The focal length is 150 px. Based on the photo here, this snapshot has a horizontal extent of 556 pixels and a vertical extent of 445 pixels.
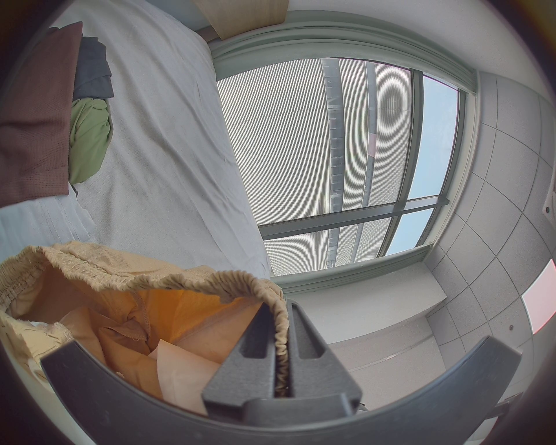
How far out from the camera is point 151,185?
263 millimetres

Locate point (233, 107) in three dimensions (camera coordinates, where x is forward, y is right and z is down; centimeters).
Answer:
(87.1, -31.1, -80.6)

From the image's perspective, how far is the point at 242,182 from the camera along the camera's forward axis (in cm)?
105.6

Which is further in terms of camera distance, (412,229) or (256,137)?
(412,229)

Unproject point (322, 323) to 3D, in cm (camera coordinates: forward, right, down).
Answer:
(170.7, 57.9, 132.5)

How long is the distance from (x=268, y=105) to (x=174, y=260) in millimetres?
1099

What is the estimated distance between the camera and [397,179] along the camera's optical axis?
132.6 centimetres

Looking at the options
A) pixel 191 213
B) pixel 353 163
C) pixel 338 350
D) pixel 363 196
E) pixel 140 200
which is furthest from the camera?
pixel 338 350

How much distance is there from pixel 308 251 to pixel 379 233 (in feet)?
3.21

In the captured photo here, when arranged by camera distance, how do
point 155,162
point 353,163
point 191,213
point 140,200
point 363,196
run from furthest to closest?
point 363,196
point 353,163
point 191,213
point 155,162
point 140,200

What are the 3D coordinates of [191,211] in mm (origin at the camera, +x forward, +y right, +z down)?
(409, -258, -34)

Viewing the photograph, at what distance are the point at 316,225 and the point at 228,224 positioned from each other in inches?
39.05

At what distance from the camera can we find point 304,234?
1.51 meters

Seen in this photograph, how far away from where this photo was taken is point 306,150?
1.12 metres

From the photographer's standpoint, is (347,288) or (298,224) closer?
(298,224)

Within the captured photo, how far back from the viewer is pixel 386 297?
1741 millimetres

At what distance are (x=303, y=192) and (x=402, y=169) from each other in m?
1.13

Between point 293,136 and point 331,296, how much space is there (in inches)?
80.54

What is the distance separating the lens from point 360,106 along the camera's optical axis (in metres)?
0.91

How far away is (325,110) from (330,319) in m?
2.29

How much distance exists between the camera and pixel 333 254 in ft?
5.74

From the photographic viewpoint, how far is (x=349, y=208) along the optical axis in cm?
151.5
